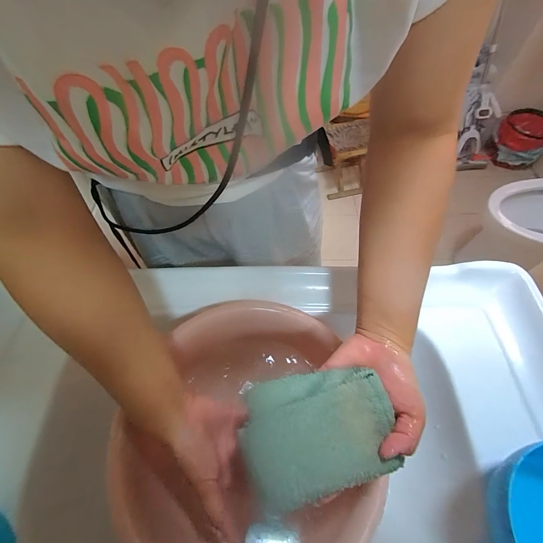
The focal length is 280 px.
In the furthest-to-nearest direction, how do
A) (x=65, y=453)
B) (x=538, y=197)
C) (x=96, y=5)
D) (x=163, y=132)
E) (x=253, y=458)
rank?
(x=538, y=197)
(x=65, y=453)
(x=253, y=458)
(x=163, y=132)
(x=96, y=5)

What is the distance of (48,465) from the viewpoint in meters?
0.333

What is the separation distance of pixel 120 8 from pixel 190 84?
0.146 ft

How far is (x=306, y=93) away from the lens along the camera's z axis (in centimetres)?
20.3

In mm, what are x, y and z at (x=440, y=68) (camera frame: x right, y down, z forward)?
(141, -169, 231)

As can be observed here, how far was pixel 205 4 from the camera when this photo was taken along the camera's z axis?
0.149 metres

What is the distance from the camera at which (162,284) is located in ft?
1.409

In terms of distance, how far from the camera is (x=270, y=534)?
208 millimetres

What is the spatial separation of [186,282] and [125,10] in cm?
34.8

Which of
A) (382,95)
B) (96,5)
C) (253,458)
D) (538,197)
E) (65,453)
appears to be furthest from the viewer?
(538,197)

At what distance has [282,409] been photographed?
0.260 meters

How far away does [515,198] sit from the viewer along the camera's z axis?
1257 mm

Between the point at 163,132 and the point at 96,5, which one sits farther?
the point at 163,132

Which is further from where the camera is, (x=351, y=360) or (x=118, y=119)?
(x=351, y=360)

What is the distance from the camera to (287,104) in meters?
0.208

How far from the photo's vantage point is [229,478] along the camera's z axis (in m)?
0.315

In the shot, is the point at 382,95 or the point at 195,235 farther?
the point at 195,235

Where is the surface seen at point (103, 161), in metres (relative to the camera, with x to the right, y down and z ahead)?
(-0.118, -0.077, 0.195)

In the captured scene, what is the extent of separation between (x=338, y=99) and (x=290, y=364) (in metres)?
0.378

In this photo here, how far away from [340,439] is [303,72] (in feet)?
0.957

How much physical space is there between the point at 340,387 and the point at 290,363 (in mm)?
190

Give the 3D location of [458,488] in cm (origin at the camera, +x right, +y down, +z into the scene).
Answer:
(22.1, 25.5, 32.8)

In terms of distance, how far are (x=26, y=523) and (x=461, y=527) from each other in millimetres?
474
